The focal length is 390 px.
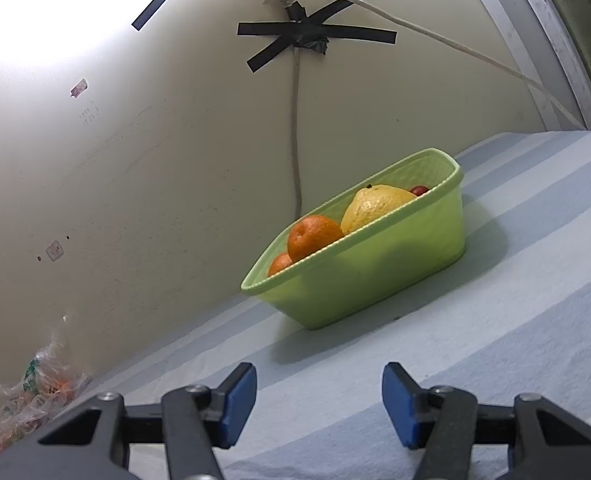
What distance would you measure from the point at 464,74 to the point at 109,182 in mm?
543

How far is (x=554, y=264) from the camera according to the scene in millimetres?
179

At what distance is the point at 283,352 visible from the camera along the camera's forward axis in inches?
11.32

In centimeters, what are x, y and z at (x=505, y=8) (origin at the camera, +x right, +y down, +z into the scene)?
(28.3, -33.3, 43.2)

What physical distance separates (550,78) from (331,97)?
1.054ft

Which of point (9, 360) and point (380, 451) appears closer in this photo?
point (380, 451)

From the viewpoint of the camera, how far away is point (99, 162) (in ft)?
1.802

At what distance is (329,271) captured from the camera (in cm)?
25.2

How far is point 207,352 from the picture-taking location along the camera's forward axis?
39.2 cm

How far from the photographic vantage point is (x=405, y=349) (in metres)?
0.200

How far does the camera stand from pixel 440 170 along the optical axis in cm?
32.1

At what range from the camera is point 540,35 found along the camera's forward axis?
1.426 feet

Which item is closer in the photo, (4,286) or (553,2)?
(553,2)

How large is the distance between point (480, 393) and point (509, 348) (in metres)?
0.027

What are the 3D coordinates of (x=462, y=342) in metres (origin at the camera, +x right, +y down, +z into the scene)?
(0.081, 0.049, 0.176)

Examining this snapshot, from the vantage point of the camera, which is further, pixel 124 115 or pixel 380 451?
pixel 124 115

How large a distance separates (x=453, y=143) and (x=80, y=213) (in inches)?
22.60

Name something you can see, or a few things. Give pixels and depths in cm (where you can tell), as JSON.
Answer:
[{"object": "yellow fruit", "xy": [375, 206]}, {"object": "light green plastic basket", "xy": [381, 276], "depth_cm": 25.4}]
